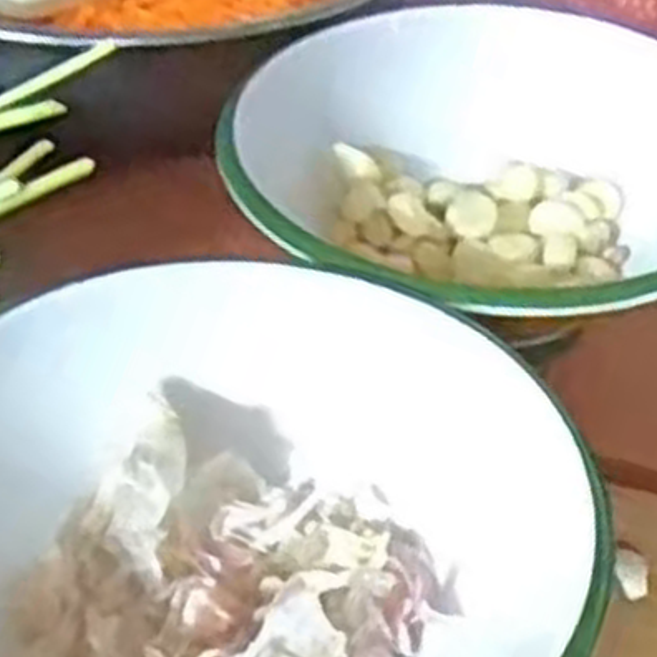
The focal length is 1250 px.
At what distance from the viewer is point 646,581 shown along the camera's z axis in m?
0.446

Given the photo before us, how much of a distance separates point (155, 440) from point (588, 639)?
0.539ft

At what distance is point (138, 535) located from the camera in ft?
1.403

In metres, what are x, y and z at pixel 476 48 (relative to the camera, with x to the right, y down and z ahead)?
(0.072, -0.135, 0.610)

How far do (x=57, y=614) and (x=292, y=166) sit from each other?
0.826ft

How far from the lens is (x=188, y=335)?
1.566 ft

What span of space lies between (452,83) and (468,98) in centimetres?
1.1

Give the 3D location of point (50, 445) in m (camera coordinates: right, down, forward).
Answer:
(-0.098, 0.042, 0.448)

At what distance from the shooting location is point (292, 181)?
0.592m

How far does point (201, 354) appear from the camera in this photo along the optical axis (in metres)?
0.479

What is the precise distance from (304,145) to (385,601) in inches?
9.89

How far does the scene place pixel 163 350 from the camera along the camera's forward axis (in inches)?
18.61

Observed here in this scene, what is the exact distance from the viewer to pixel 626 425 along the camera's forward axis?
640 millimetres

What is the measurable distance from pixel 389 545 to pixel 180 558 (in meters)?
0.077

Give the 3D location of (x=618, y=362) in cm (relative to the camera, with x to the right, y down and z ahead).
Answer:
(14.8, 1.8, 63.4)

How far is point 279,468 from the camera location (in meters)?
0.469

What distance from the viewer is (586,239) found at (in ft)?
1.886
